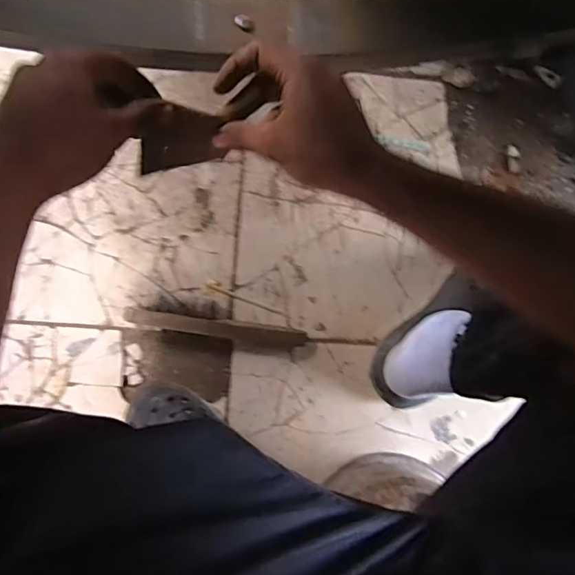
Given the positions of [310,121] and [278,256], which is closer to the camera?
[310,121]

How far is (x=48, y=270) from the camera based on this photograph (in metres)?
0.646

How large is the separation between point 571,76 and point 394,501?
25.99 inches

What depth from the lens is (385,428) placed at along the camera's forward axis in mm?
669

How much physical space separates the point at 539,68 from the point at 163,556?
2.610ft

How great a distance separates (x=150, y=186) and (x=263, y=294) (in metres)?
0.218

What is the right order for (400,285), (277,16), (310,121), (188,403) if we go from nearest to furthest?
(310,121) → (277,16) → (188,403) → (400,285)

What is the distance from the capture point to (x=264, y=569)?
0.343 meters

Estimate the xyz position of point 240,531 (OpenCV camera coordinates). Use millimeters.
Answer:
(-32, 159, 346)

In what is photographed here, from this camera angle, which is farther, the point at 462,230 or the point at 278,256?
the point at 278,256

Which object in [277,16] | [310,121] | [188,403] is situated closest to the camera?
[310,121]

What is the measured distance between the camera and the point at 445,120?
70.5 cm

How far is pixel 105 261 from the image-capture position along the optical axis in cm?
65.5

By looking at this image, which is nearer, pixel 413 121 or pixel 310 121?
pixel 310 121

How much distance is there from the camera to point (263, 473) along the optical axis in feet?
1.225

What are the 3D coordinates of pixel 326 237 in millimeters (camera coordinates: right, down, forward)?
(55, -73, 682)

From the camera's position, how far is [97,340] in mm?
644

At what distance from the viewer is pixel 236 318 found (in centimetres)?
66.1

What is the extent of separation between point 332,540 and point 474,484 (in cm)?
16.7

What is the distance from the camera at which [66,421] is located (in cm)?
28.7

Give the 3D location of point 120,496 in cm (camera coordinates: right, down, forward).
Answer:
(-10.0, 12.2, 30.6)

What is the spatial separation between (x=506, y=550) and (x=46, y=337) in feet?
1.818
